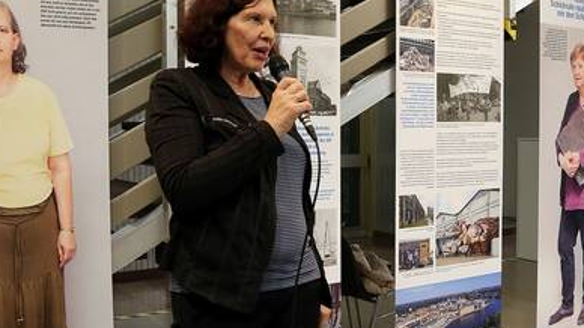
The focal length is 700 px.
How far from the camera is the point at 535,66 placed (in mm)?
8507

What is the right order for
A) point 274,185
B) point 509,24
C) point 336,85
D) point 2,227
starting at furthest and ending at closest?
point 509,24, point 336,85, point 2,227, point 274,185

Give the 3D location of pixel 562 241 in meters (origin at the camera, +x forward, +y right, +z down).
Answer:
(3.85, 1.50, 0.43)

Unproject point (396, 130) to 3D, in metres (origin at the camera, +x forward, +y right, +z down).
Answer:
(3.11, 0.47, -0.15)

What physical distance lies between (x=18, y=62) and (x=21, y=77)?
0.16 feet

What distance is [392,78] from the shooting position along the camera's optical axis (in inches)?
128

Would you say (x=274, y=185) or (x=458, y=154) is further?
(x=458, y=154)

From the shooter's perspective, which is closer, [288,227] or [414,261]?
[288,227]

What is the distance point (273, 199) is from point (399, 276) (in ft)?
6.32

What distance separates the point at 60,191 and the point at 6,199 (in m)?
0.17

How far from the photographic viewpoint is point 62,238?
2335 mm

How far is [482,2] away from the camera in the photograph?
3.39 m

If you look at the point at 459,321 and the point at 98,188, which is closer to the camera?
the point at 98,188

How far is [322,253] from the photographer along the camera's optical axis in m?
2.92

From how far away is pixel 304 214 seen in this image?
1479mm

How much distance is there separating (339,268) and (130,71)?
46.7 inches

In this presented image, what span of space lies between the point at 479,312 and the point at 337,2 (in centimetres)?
170

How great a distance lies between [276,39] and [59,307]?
130 centimetres

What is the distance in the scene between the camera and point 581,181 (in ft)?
12.8

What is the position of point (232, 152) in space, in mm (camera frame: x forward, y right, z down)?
(1239, -105, -20)

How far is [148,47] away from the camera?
2.62 m

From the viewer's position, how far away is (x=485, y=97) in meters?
3.42

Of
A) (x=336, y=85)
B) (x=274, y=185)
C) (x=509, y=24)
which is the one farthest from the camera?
(x=509, y=24)
